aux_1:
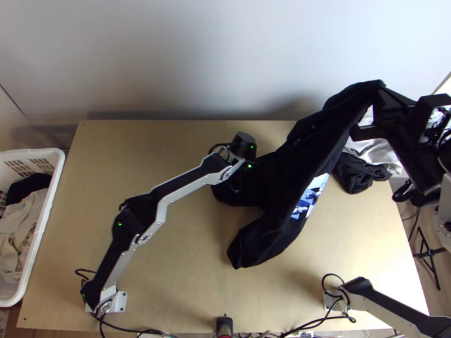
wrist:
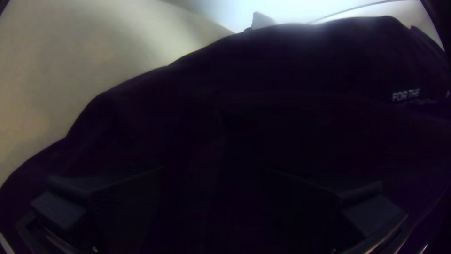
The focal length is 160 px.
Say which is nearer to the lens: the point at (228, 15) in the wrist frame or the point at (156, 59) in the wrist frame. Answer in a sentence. The point at (156, 59) in the wrist frame sits closer.
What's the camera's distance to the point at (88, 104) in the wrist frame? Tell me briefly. Approximately 4.7 in.
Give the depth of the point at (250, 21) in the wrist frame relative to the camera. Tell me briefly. About 21.5 in from the camera.
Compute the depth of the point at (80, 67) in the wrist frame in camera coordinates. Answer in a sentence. That's 4.7 in.
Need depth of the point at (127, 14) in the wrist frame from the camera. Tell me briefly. 6.7 in.
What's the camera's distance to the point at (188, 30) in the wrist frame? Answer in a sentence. It's roughly 10.3 in from the lens.
